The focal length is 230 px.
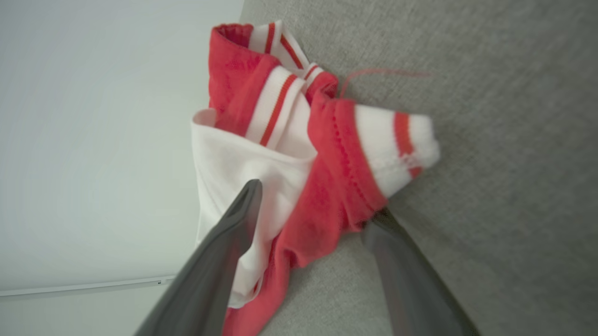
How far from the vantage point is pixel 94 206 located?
2.475ft

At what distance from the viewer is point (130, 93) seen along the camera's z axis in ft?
1.794

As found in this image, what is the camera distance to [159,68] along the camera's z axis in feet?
1.730

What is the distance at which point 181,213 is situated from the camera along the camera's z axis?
90.3cm

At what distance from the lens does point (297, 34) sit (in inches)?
5.27

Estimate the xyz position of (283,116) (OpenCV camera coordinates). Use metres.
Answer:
(-0.007, -0.022, 0.102)

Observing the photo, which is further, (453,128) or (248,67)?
(248,67)

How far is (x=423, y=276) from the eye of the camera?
6.1cm

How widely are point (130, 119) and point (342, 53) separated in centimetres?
67.3

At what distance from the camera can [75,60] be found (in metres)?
0.466

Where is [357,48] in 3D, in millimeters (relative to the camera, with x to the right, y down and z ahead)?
(25, -51, 97)

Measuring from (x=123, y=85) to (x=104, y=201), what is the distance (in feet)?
1.472

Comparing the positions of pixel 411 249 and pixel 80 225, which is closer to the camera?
pixel 411 249

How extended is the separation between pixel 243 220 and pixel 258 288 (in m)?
0.088

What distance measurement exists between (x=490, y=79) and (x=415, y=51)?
2.6 centimetres

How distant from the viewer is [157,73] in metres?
0.534

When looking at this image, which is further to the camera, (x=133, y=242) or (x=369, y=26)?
(x=133, y=242)

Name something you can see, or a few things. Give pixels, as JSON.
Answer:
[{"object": "white collar", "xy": [233, 164]}]
